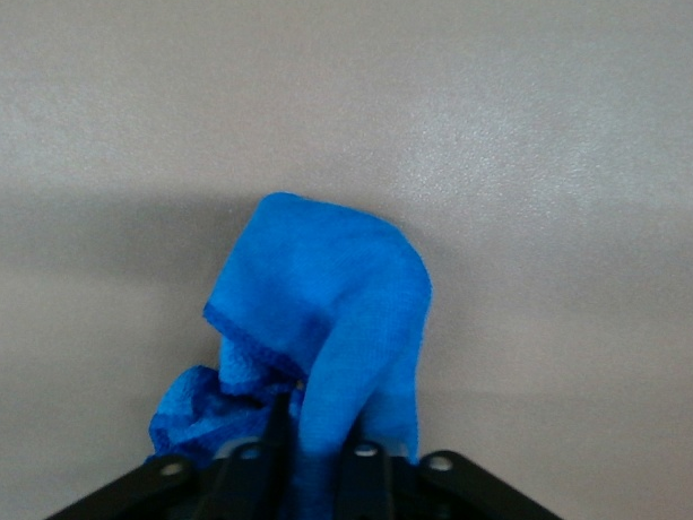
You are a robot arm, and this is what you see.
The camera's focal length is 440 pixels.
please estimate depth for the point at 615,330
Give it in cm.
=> Depth: 16.0 centimeters.
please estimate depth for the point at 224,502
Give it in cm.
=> Depth: 9.0 centimeters.
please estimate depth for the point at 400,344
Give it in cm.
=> Depth: 12.0 centimeters.
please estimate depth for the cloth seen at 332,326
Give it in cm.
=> Depth: 12.3 centimeters.
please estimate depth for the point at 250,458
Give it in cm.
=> Depth: 11.3 centimeters.
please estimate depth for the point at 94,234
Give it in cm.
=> Depth: 15.8 centimeters.
